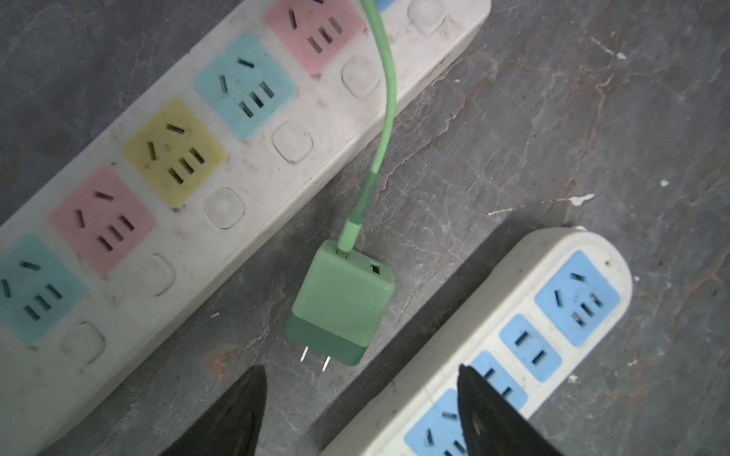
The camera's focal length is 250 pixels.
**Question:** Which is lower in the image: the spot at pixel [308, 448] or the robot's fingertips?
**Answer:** The spot at pixel [308, 448].

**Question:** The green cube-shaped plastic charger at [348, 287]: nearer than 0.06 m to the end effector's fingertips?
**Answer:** Yes.

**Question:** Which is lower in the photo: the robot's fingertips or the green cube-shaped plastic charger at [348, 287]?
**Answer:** The robot's fingertips.

